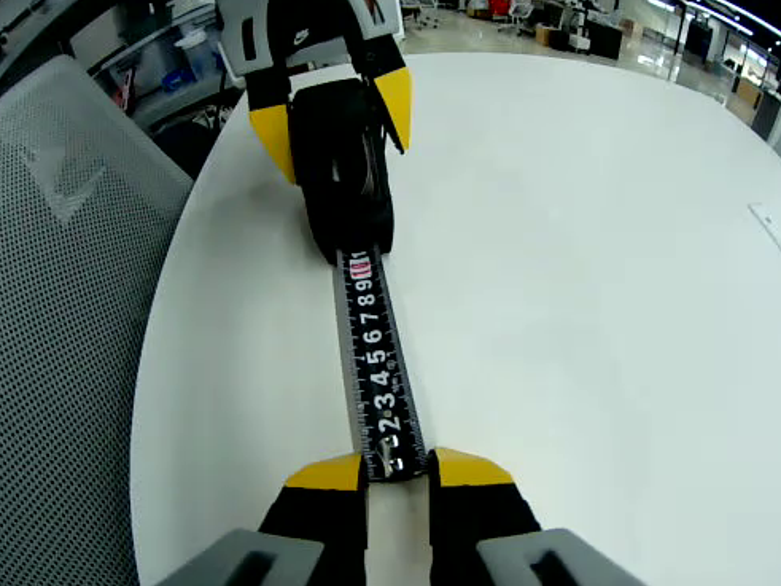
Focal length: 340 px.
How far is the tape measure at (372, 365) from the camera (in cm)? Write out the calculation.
Actual size ≈ 2.5 cm
Endpoints: (345, 372), (403, 358)
Apparent size = sqrt((403 - 345)^2 + (372 - 358)^2) = 60 px
Depth = focal length * actual size / apparent size = 340 * 2.5 / 60 = 14.2 cm
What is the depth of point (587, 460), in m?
0.118
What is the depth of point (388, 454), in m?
0.115
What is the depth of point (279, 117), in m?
0.150
